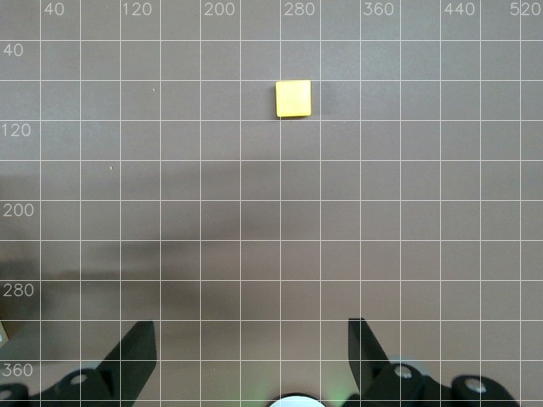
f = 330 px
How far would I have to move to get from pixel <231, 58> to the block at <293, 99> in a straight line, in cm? 12.2 cm
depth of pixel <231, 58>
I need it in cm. 51.2 cm
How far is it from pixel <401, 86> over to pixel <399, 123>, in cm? 5.7 cm
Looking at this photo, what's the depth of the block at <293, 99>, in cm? 49.0 cm
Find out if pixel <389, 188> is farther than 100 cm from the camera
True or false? false
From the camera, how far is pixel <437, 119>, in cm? 52.2 cm
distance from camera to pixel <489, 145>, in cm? 52.9 cm
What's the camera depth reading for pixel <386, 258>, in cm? 58.9 cm
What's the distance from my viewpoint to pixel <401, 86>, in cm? 51.2 cm
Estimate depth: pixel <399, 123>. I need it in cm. 52.7 cm
